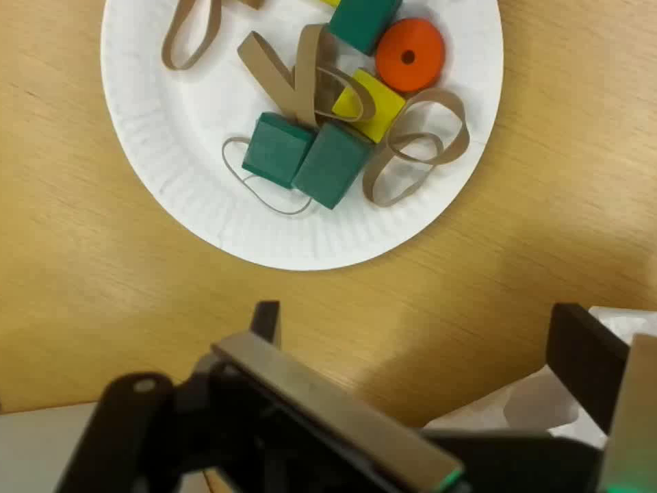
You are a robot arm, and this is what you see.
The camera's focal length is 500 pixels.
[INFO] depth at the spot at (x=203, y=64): 29.7 cm
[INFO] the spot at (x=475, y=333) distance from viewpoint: 32.0 cm
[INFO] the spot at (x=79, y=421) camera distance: 37.7 cm
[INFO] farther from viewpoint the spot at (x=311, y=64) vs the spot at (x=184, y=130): The spot at (x=184, y=130)
